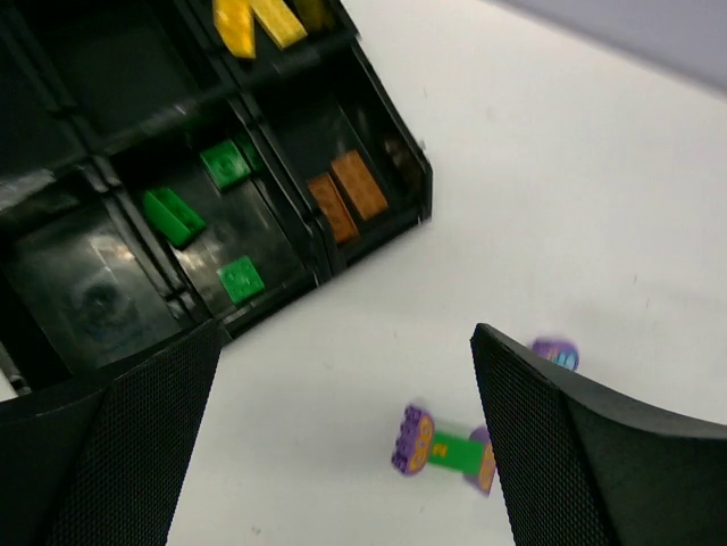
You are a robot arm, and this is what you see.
Is the green brick at x=241, y=279 in the direction the gripper goes when it moves left in the camera image? yes
Were the photo printed and hung upside down on a wall, which of the green brick at x=241, y=279 or the green bar at x=452, y=452 would be seen nearer the floor? the green brick
If pixel rows were numbered from the bottom of the photo upward, which of the green brick at x=241, y=279 or the green bar at x=452, y=452 would sit on a lower-numbered row? the green bar
To switch this shot from landscape to portrait, suppose you rotate it a quarter turn to the right, clockwise. Would the green bar at x=452, y=452 then sit below or above the green brick at x=241, y=279? below
